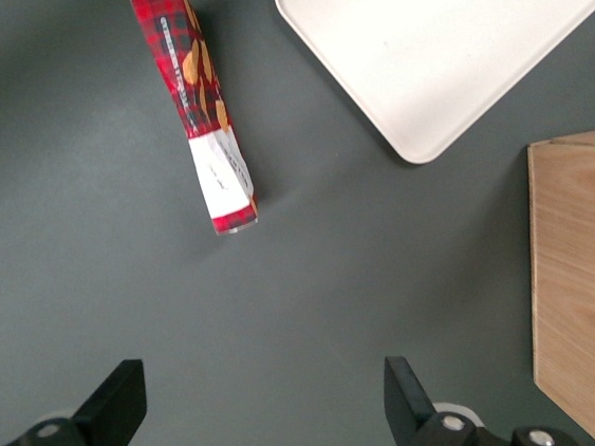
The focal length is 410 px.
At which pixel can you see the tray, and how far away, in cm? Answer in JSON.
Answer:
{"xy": [437, 35], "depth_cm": 45.9}

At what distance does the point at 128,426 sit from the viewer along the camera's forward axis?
0.424 feet

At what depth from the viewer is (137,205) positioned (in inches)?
18.35

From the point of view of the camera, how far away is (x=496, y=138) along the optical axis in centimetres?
50.0

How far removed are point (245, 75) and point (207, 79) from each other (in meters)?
0.057

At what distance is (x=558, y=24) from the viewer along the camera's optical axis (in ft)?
1.556

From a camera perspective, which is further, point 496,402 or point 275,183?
point 496,402

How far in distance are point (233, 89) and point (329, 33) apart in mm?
119

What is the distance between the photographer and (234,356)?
0.531 m

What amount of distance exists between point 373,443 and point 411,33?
553mm

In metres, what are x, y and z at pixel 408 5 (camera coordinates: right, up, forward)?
(0.120, 0.235, 0.448)

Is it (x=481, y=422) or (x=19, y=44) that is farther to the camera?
(x=481, y=422)

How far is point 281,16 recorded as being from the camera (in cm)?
43.5

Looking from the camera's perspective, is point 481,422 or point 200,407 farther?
point 481,422

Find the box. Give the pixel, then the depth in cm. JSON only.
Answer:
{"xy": [196, 110], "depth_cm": 34.8}

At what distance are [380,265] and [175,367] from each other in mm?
295

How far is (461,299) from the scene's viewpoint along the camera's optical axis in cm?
55.2

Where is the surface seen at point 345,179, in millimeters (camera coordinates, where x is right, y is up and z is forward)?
(56, 52, 489)

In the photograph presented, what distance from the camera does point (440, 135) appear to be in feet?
1.599
